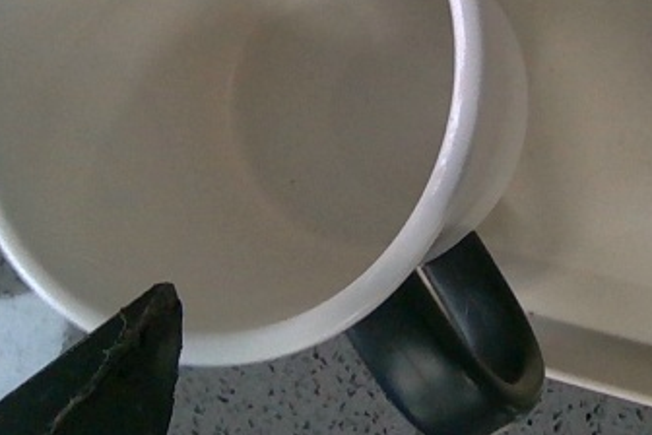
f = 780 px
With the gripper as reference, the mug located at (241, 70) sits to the left.
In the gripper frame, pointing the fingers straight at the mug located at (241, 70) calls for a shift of 6.3 cm to the left and 2.2 cm down.
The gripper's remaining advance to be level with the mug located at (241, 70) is 11.9 cm.
